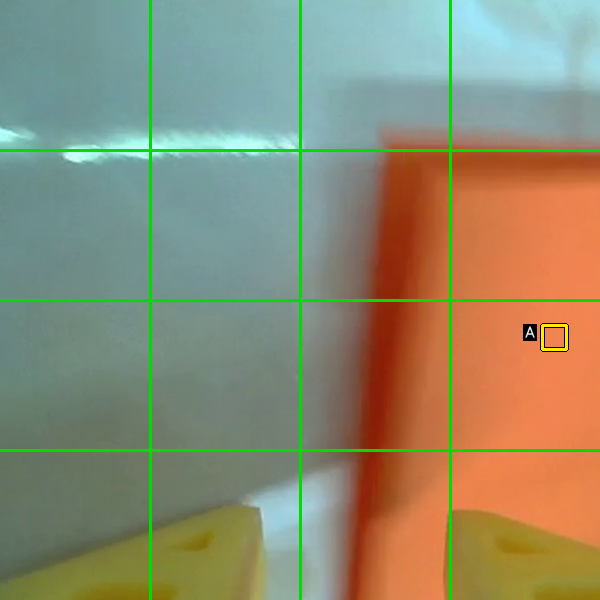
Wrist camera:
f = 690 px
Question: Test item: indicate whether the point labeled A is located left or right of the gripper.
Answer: Right.

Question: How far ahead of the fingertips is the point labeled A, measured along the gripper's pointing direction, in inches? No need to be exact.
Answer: 1 inch.

